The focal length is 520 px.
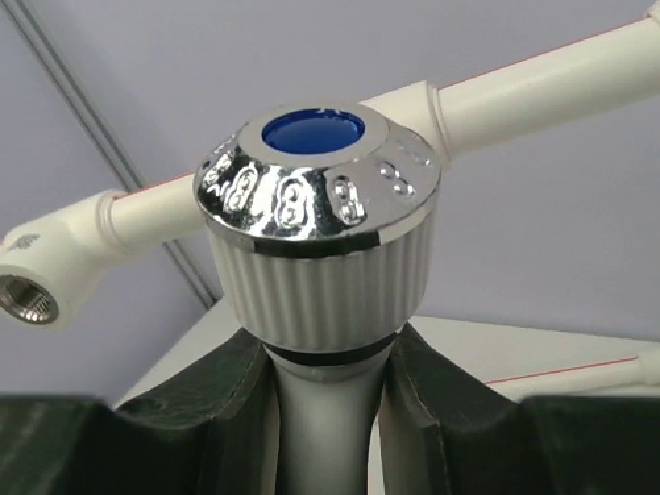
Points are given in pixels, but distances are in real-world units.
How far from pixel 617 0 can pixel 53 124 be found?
778 mm

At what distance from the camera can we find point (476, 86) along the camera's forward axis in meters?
0.174

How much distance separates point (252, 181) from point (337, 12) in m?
0.464

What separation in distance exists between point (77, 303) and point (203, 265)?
2.458 ft

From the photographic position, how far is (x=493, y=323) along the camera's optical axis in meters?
0.634

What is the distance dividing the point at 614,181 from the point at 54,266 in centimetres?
43.3

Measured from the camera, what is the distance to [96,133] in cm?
83.6

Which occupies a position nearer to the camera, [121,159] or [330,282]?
[330,282]

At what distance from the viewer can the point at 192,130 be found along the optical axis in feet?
2.397

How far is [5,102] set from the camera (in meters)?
0.761

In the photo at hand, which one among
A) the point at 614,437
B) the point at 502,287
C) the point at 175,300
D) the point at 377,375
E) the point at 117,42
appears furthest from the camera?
the point at 175,300

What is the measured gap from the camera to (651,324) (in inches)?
20.01

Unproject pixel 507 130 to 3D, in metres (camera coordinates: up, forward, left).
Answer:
(0.040, 0.175, -0.061)

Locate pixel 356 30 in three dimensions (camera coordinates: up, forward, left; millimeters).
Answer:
(207, 493, -25)

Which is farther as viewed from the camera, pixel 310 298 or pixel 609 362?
pixel 609 362

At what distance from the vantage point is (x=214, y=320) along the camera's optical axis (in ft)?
3.024

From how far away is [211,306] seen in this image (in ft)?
3.324

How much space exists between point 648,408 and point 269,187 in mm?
58

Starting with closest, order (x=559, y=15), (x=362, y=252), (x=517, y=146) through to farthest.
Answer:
1. (x=362, y=252)
2. (x=559, y=15)
3. (x=517, y=146)

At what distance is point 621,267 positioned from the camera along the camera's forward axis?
49.0cm

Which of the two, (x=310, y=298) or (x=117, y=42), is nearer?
(x=310, y=298)

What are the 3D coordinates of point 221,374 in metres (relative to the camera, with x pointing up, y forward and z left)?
(-0.023, 0.092, 0.019)

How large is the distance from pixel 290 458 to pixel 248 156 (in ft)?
0.187
